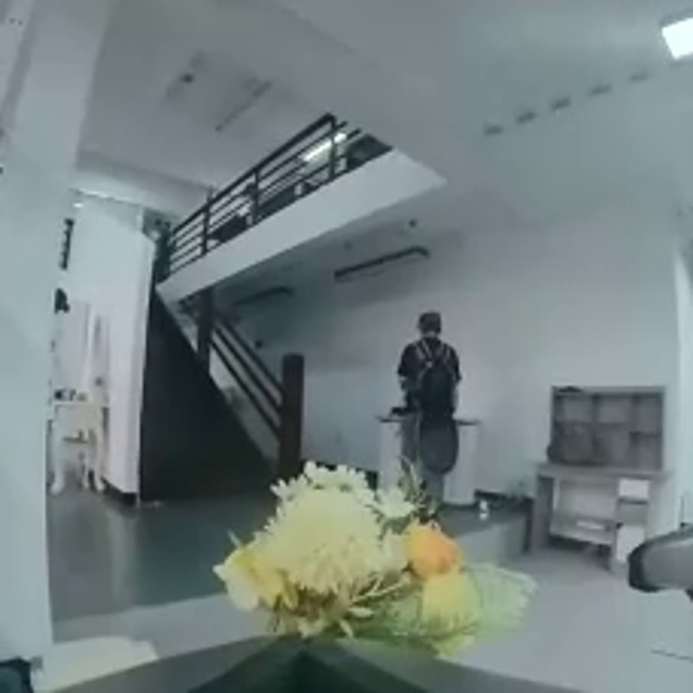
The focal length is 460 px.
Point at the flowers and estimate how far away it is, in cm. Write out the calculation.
Pixel: (341, 548)
Edge pixels: (273, 511), (464, 648)
Size in pixels = √((464 − 273)² + (648 − 511)²) = 235 px
True size ≈ 13.0 cm
Distance from the camera = focal length × true size ÷ size in pixels = 460 × 13.0 ÷ 235 = 25.4 cm
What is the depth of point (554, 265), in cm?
354.1
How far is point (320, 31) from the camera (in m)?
1.928
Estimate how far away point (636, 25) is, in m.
1.540
